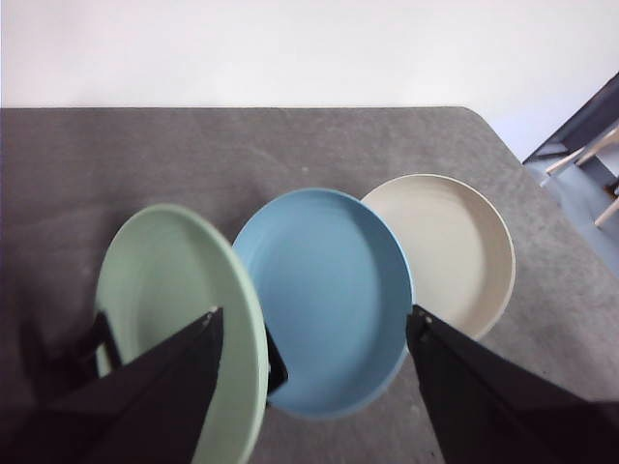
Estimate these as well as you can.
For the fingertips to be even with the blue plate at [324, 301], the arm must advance 24.6 centimeters.
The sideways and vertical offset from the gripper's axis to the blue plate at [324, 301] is 0.7 centimeters to the right and 13.2 centimeters down.
